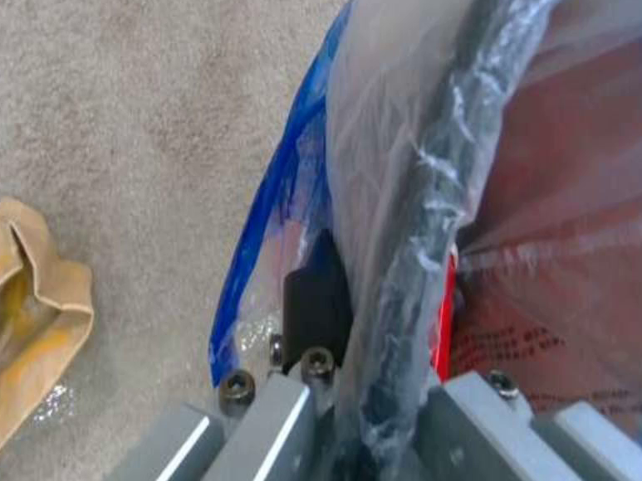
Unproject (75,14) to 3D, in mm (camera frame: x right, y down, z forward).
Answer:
(-223, -154, 359)

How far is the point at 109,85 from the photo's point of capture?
14.62 inches

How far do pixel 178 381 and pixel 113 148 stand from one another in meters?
0.182

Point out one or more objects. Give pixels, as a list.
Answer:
- blue strip [266, 213]

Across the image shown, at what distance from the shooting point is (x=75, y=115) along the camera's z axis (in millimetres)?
362

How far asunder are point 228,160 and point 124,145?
0.324ft

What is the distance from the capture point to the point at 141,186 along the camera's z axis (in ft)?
1.259

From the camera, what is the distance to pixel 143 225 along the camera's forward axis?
1.263ft

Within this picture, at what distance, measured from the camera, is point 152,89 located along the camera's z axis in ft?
1.261

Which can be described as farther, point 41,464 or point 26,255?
point 41,464

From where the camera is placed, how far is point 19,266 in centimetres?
29.6

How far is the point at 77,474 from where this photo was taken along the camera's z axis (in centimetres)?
37.1

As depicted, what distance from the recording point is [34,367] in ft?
1.015

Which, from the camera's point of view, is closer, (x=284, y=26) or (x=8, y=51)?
(x=8, y=51)

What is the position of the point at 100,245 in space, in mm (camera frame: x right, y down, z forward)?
(-209, 4, 372)

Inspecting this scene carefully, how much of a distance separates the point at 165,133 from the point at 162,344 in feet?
0.515

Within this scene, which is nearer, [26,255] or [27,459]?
[26,255]

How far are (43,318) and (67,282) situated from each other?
31 millimetres
